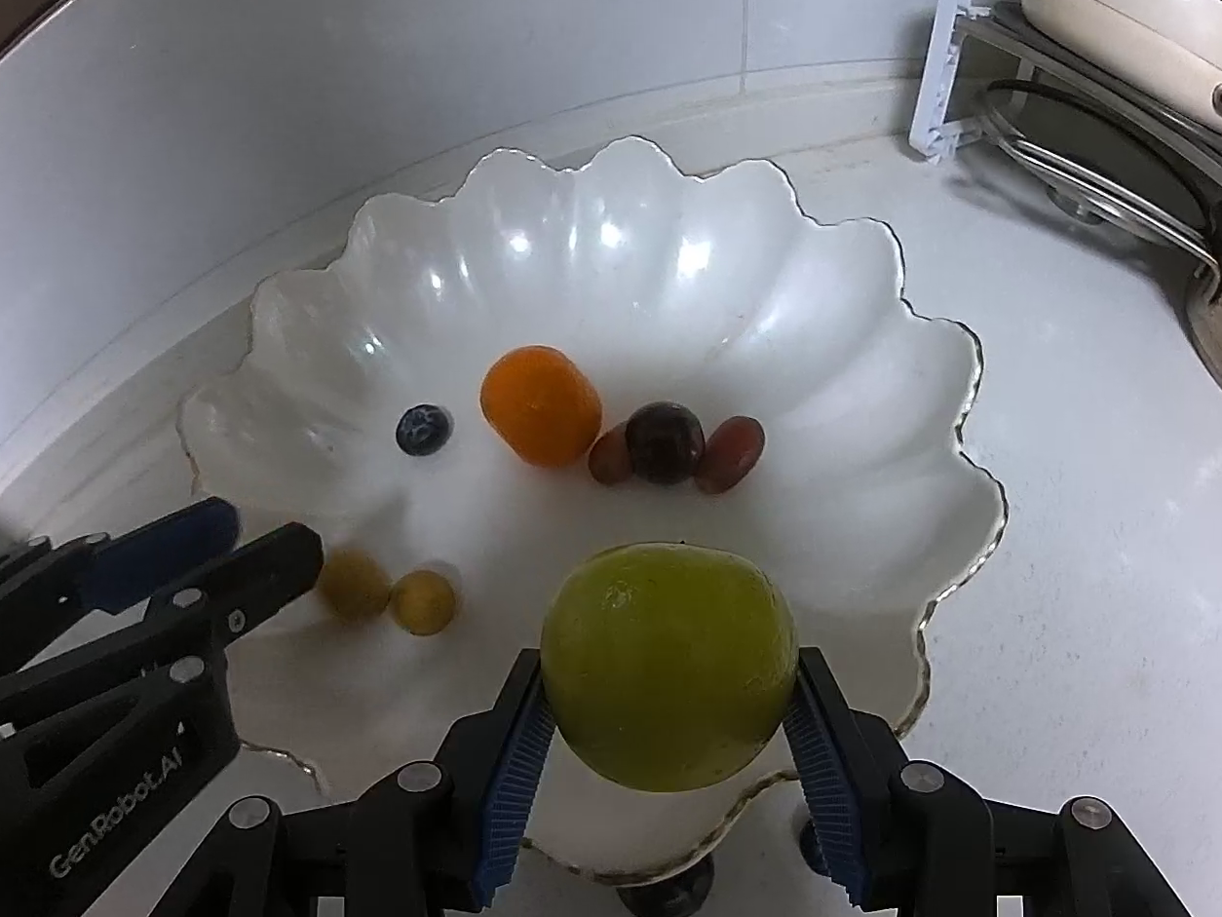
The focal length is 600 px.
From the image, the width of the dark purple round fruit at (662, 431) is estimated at 2.6 centimetres.
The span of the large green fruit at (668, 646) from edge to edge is 4.3 centimetres.
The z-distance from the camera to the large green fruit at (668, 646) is 9.1 centimetres.
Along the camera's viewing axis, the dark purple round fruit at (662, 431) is 20.0 centimetres out.
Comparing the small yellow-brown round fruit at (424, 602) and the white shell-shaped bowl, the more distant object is the white shell-shaped bowl.
